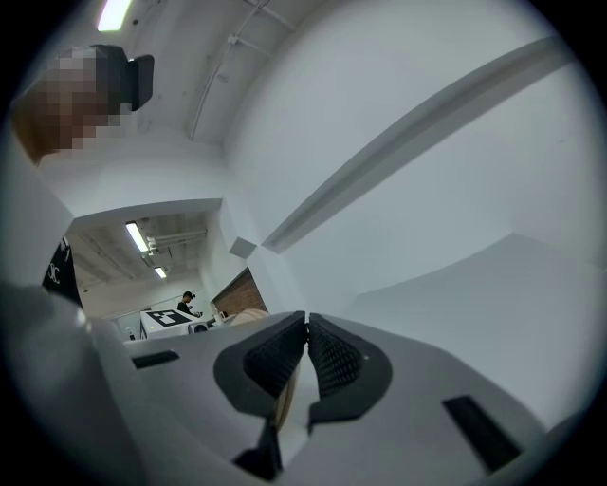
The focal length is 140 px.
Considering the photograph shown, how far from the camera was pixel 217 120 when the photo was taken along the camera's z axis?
139.7 cm

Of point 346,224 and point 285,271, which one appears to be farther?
point 285,271

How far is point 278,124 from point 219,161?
3.832 feet

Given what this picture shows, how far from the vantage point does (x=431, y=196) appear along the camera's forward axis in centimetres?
59.6

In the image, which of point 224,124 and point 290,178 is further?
point 224,124

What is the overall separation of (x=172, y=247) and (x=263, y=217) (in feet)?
14.21

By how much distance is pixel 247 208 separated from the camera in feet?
4.96

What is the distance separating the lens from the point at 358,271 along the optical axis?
98.1 centimetres

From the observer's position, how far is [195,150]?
4.779 feet

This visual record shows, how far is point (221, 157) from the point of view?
5.580ft

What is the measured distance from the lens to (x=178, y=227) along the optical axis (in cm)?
307.7

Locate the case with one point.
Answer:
(282, 403)

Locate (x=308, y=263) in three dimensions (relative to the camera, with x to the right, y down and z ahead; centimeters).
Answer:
(3.5, 18.0, 128.3)

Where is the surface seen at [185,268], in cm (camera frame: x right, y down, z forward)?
(-522.4, 108.4, 518.6)

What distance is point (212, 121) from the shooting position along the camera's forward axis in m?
1.39

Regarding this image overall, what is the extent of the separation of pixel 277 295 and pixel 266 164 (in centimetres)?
125.2

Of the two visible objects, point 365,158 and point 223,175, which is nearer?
point 365,158

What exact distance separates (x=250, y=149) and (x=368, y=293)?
1.71 metres
